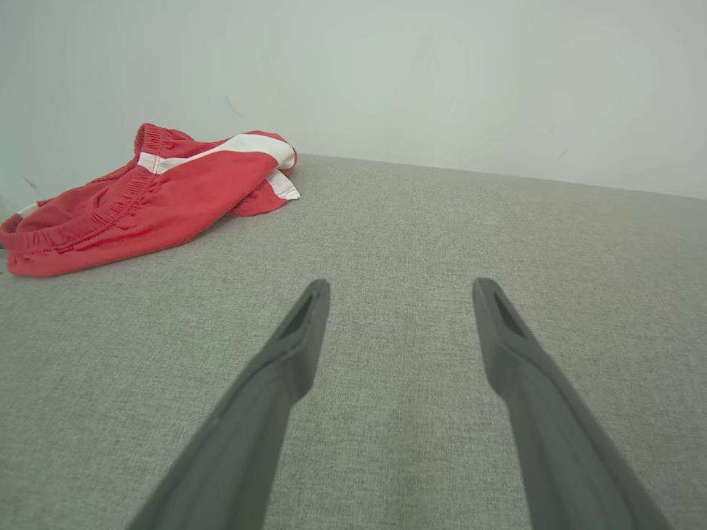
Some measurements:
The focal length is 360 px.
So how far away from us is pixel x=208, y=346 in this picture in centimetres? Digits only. 22.4
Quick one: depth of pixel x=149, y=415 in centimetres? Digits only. 19.4
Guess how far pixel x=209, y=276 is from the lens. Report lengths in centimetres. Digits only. 27.2
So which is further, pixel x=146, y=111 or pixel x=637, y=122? pixel x=146, y=111
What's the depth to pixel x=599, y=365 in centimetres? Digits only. 19.9
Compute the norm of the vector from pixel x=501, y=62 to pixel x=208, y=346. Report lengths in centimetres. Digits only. 58.1
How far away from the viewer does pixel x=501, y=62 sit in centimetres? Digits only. 54.2
